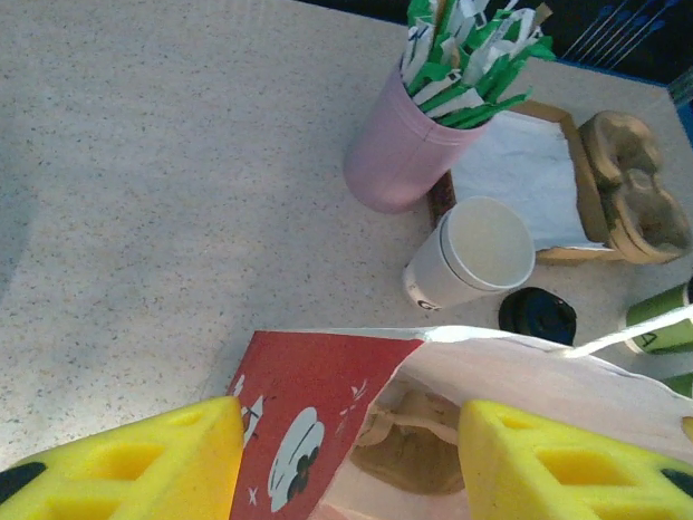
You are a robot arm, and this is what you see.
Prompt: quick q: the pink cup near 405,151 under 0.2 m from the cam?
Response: Nope.

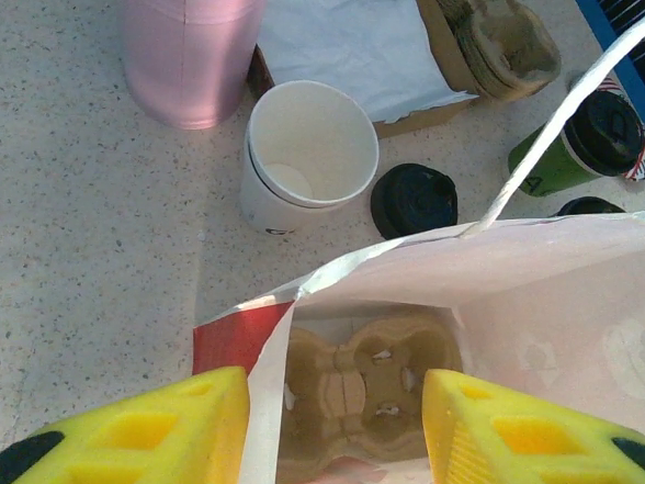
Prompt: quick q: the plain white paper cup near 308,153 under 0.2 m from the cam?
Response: Nope.

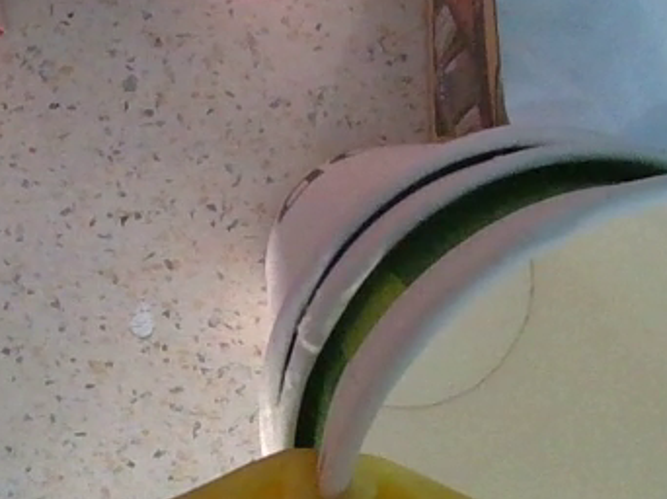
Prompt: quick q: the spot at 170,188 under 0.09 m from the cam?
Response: Nope.

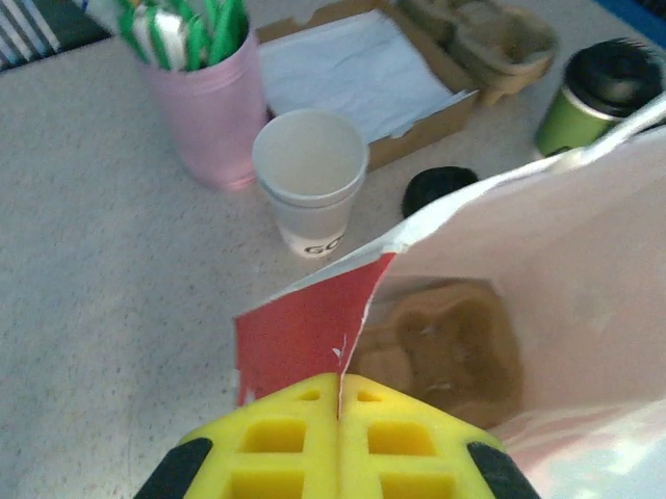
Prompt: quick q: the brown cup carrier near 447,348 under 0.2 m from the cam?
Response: Nope.

